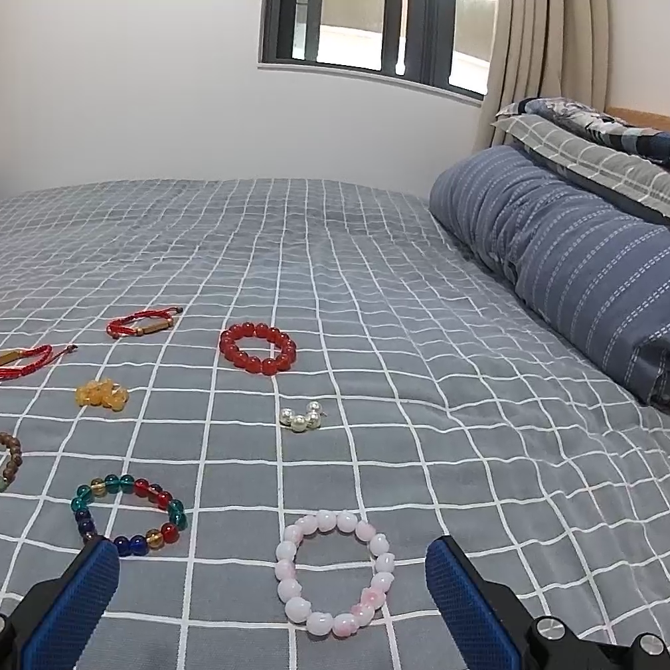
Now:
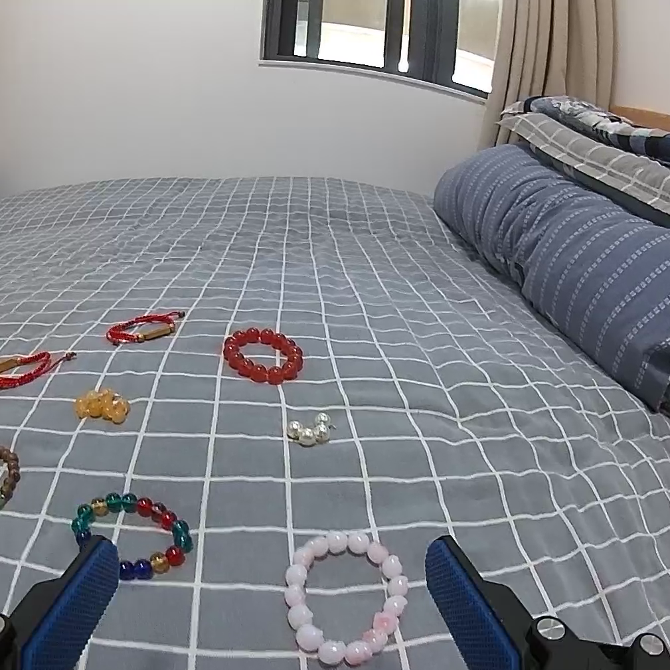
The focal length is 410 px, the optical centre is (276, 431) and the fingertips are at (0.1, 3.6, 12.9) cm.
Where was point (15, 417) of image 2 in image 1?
[17, 406]
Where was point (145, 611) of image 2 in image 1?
[140, 585]
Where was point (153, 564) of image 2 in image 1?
[149, 541]
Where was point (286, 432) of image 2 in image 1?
[278, 419]
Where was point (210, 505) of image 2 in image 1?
[205, 486]
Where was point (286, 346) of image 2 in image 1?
[280, 339]
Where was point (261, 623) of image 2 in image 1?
[252, 596]
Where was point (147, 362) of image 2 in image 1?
[146, 355]
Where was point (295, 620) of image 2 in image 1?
[284, 593]
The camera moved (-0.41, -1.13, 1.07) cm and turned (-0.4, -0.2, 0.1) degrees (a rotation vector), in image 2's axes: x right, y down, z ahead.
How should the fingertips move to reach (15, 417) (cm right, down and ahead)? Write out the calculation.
In image 1: (17, 406)
Lens distortion: too large to triangulate
Depth ≈ 27.4 cm
Right of the camera ≈ -20.4 cm
Down from the camera ≈ -1.1 cm
From the fingertips = (right, down, depth) − fingertips = (-20.4, -1.1, 27.4) − (0.1, 3.6, 12.9) = (-20.5, -4.7, 14.5) cm
Between the fingers? no
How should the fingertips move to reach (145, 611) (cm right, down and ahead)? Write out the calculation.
In image 1: (140, 585)
Lens distortion: too large to triangulate
Depth ≈ 17.6 cm
Right of the camera ≈ -6.3 cm
Down from the camera ≈ 8.7 cm
From the fingertips = (right, down, depth) − fingertips = (-6.3, 8.7, 17.6) − (0.1, 3.6, 12.9) = (-6.4, 5.1, 4.7) cm
Between the fingers? no
